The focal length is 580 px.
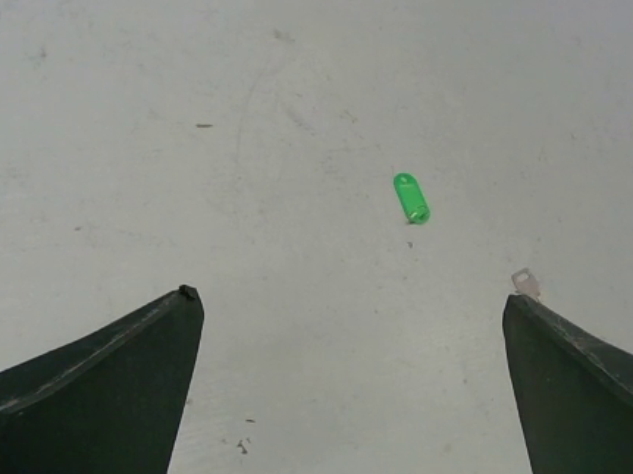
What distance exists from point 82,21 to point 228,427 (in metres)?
0.328

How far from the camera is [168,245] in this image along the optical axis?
1.305ft

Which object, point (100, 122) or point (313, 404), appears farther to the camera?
point (100, 122)

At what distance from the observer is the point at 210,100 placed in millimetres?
464

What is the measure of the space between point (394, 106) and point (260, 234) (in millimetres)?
189

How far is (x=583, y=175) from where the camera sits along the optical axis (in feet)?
1.836

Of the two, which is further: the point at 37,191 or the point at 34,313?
the point at 37,191

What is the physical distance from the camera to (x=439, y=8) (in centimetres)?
60.9

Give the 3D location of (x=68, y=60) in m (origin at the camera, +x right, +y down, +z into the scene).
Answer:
(-0.182, -0.130, 0.442)

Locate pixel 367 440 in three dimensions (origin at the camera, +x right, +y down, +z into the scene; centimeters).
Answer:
(3.4, 13.4, 37.6)

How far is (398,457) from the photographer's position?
1.234 ft

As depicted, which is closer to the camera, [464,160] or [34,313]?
[34,313]

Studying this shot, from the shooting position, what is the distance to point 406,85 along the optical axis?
53.9cm

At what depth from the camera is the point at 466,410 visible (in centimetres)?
40.6

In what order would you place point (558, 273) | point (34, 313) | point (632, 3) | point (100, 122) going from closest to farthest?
point (34, 313) → point (100, 122) → point (558, 273) → point (632, 3)

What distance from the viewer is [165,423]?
12.8 cm

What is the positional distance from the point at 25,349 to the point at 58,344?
1.7cm

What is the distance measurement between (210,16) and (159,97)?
103mm

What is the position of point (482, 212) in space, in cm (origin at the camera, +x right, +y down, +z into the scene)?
(14.5, -2.2, 49.6)

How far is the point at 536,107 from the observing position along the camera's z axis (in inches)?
22.98

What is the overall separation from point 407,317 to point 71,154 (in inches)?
10.31

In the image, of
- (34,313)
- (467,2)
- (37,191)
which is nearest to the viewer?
(34,313)

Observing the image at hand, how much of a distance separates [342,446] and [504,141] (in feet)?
1.086
